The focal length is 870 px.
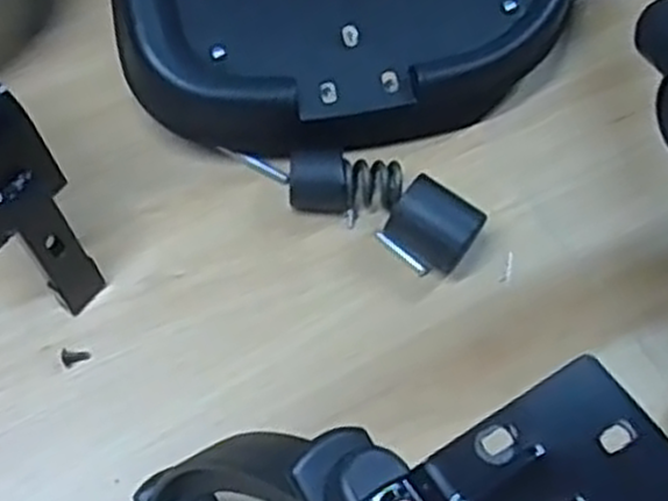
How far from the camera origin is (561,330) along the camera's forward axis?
71.4 cm

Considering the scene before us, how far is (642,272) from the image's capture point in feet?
2.456

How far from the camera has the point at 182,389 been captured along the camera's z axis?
0.666m

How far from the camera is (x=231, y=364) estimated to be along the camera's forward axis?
0.680 metres

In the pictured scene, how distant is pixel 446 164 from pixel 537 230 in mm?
96

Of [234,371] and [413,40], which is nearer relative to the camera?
[234,371]

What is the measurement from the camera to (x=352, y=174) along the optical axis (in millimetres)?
740

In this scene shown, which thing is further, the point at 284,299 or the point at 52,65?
the point at 52,65

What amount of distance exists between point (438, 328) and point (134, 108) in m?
0.319

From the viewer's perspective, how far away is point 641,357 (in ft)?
2.348

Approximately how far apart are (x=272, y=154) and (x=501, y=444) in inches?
16.76

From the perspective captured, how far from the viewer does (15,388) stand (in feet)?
2.160

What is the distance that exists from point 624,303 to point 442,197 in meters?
0.175

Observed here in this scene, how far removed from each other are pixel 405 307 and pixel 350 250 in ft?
0.219

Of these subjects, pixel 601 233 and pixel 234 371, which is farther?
pixel 601 233

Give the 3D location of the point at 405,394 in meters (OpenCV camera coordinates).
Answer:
(0.054, 0.112, 0.680)

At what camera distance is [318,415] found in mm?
664

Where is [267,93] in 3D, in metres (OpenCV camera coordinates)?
(-0.055, -0.127, 0.711)

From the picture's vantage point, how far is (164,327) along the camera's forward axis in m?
0.691

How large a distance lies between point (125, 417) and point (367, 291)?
21.9cm

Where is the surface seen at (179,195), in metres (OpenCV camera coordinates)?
(-0.134, -0.047, 0.746)
